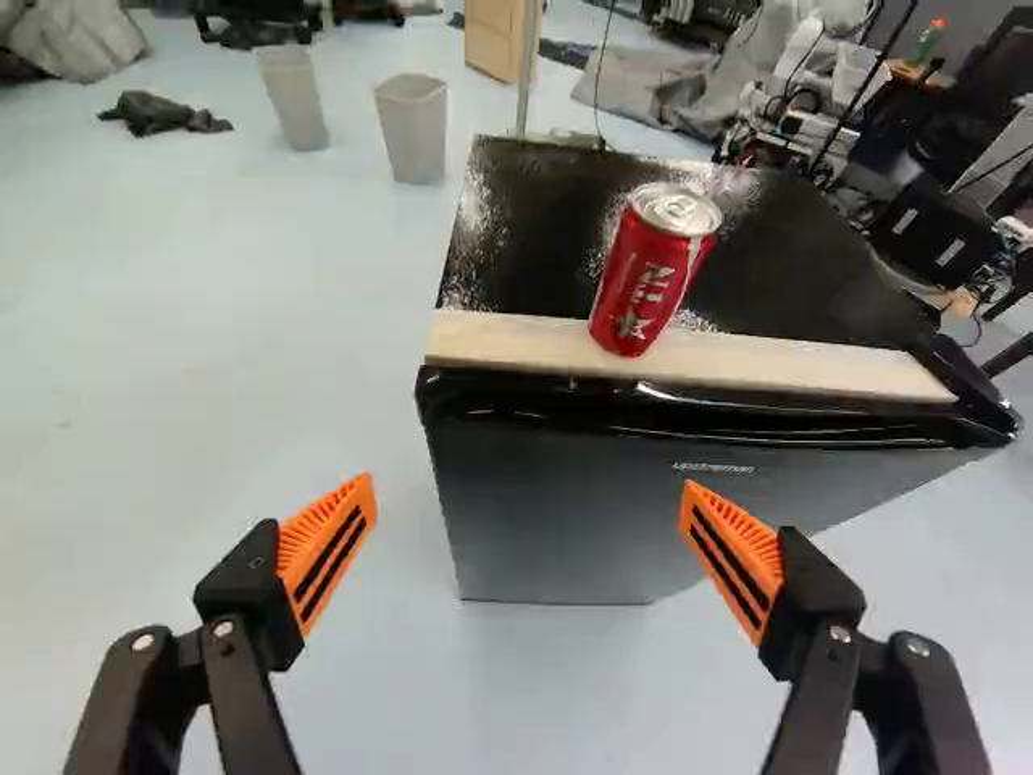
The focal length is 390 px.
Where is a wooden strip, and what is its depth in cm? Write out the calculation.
Position in the image: (806, 368)
Edges: (428, 336), (931, 375)
Apparent span = sqrt((931 - 428)**2 + (375 - 336)**2) = 505 px
Physical span ~ 42.4 cm
Distance from the camera = focal length * physical span / apparent span = 390 * 42.4 / 505 = 32.7 cm
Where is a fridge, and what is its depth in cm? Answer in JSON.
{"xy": [557, 540], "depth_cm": 50.1}
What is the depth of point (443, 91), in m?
1.72
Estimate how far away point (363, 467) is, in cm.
104.9
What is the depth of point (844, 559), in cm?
108.2
